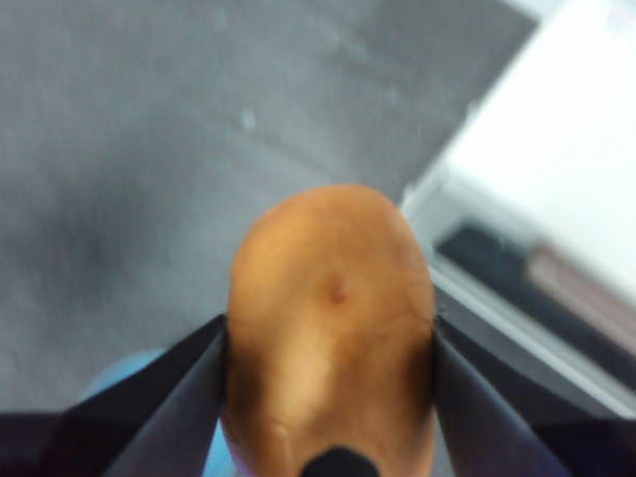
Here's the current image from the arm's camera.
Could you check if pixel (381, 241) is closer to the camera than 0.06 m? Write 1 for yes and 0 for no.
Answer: 0
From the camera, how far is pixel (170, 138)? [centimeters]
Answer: 48.3 cm
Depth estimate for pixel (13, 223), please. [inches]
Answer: 17.3 in
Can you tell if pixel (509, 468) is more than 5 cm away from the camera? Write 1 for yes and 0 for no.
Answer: 1
